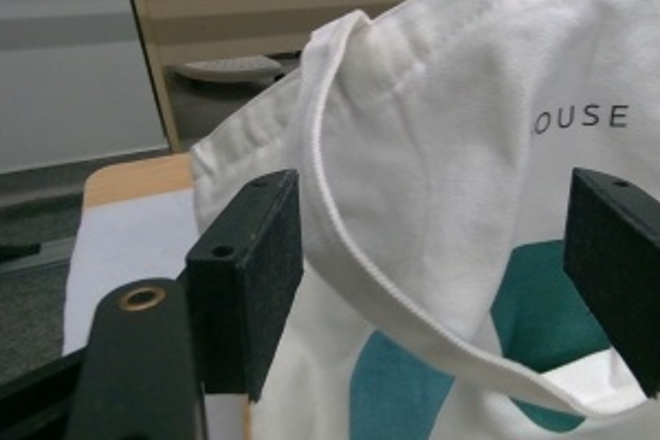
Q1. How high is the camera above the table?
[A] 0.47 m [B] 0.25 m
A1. B

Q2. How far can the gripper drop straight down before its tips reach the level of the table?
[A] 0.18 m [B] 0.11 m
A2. A

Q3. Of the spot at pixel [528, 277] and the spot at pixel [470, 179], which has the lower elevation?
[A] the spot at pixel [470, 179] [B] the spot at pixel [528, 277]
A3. B

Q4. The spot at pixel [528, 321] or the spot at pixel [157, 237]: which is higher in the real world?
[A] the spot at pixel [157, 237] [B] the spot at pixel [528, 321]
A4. B

